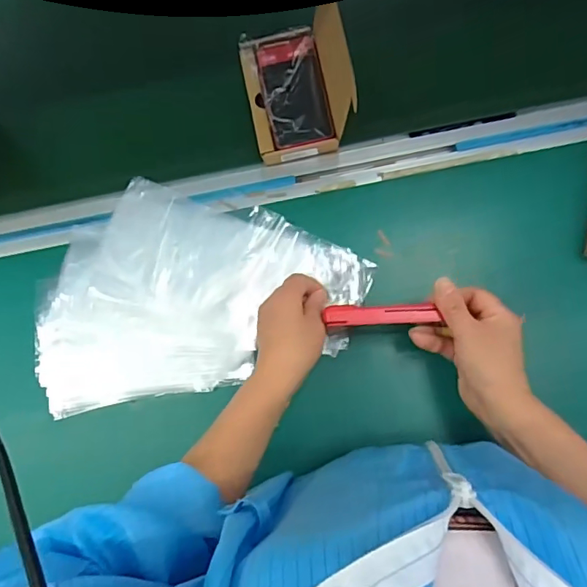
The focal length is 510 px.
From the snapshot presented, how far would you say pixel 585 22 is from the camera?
63.9 cm

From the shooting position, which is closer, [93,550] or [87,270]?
[93,550]

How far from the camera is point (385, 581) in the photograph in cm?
16.6

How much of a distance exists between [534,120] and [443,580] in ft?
1.618

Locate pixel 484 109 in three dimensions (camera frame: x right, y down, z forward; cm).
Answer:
(29.1, -28.0, 77.6)

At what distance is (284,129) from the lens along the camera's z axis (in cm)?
52.4

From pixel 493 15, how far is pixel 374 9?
0.190 meters

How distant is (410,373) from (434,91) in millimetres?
524

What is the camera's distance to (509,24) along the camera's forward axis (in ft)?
2.352

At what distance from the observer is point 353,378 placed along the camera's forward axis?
509 millimetres

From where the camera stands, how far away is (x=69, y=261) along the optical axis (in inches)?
21.31

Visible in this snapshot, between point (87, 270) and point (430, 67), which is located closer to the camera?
point (87, 270)

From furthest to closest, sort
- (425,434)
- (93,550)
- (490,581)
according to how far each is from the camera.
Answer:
1. (425,434)
2. (93,550)
3. (490,581)

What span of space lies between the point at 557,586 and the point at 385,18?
2.765 ft

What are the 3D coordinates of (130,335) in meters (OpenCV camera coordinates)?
(-0.167, 0.043, 0.521)

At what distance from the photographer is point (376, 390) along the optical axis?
0.506 meters

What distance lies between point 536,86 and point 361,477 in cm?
63.6

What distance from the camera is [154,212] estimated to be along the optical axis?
1.780 ft

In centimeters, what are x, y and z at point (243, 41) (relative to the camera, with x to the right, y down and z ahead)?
(-5.4, -27.0, 54.5)

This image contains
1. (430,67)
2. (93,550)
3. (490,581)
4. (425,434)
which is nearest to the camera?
(490,581)

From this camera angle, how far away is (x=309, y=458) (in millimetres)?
499

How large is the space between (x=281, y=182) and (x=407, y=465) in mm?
329

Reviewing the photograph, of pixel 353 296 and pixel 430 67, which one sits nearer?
pixel 353 296
